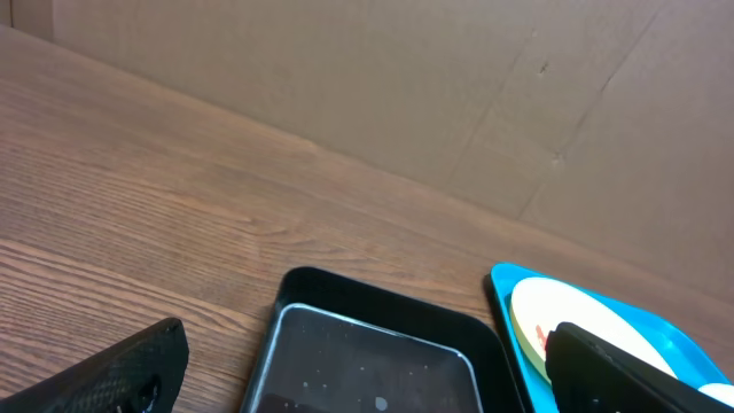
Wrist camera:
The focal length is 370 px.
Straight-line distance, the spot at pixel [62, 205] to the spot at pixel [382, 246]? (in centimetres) Somewhere around 30.7cm.
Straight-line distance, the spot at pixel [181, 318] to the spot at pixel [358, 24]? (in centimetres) Somewhere around 45.0cm.
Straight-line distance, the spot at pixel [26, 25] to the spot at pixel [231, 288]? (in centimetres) Somewhere around 58.6cm.
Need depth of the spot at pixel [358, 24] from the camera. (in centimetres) 53.3cm, roughly.
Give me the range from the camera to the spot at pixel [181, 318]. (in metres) It's roughly 0.267m from the lens.
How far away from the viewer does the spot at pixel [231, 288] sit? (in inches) I'd say 12.1in.
